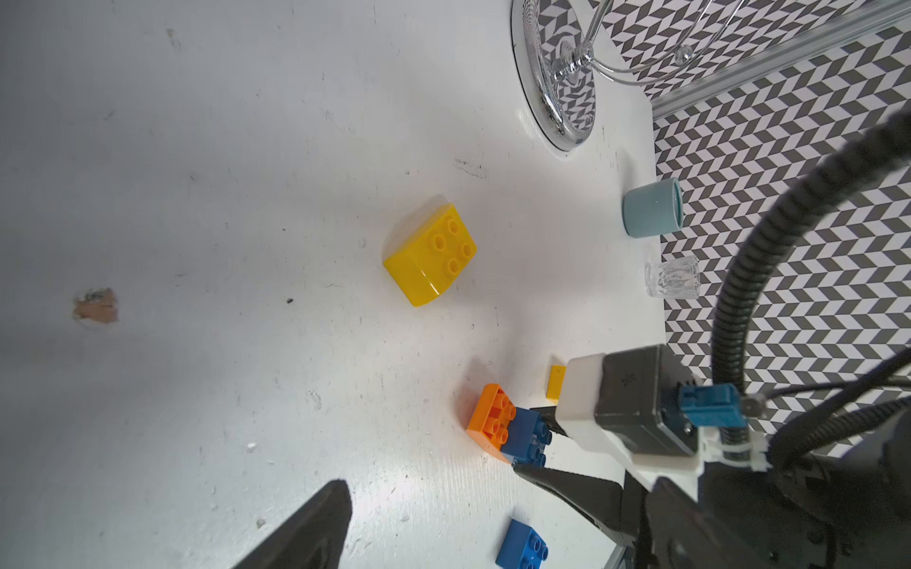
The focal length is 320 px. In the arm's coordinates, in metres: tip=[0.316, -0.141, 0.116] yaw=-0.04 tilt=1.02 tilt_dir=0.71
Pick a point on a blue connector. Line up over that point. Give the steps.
Blue connector: pixel (710, 404)
Where the gripper would land: (327, 432)
Error right in the picture: about 0.065 m
Error up in the picture: about 0.020 m
Picture right, in the arm's axes = (cos(yaw), sin(yaw)) = (cos(-0.04), sin(-0.04)) = (0.999, -0.040)
Picture up, in the arm's axes = (-sin(yaw), cos(yaw)) = (0.040, 0.999)
Move = error right * picture right + error up * picture up = 0.065 * (0.999, -0.040) + 0.020 * (0.040, 0.999) = (0.066, 0.017) m
Goal = tip + move = (0.316, -0.141) + (0.066, 0.017) = (0.382, -0.124) m
Distance to move = sqrt(0.066^2 + 0.017^2) = 0.068 m
Lined up already (within 0.02 m)? 0.068 >= 0.02, so no
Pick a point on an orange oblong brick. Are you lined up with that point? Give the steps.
Orange oblong brick: pixel (495, 409)
Where the gripper would land: (327, 432)
Error right in the picture: about 0.107 m
Error up in the picture: about -0.001 m
Picture right, in the arm's axes = (cos(yaw), sin(yaw)) = (cos(-0.04), sin(-0.04)) = (0.999, -0.040)
Picture up, in the arm's axes = (-sin(yaw), cos(yaw)) = (0.040, 0.999)
Move = error right * picture right + error up * picture up = 0.107 * (0.999, -0.040) + (-0.001) * (0.040, 0.999) = (0.107, -0.005) m
Goal = tip + move = (0.316, -0.141) + (0.107, -0.005) = (0.423, -0.146) m
Distance to move = sqrt(0.107^2 + (-0.005)^2) = 0.107 m
Lined up (within 0.02 m)? 0.107 >= 0.02, so no
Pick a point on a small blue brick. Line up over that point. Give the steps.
Small blue brick: pixel (529, 433)
Where the gripper would land: (327, 432)
Error right in the picture: about 0.121 m
Error up in the picture: about -0.015 m
Picture right, in the arm's axes = (cos(yaw), sin(yaw)) = (cos(-0.04), sin(-0.04)) = (0.999, -0.040)
Picture up, in the arm's axes = (-sin(yaw), cos(yaw)) = (0.040, 0.999)
Move = error right * picture right + error up * picture up = 0.121 * (0.999, -0.040) + (-0.015) * (0.040, 0.999) = (0.120, -0.020) m
Goal = tip + move = (0.316, -0.141) + (0.120, -0.020) = (0.436, -0.161) m
Distance to move = sqrt(0.120^2 + (-0.020)^2) = 0.122 m
Lined up already (within 0.02 m)? 0.122 >= 0.02, so no
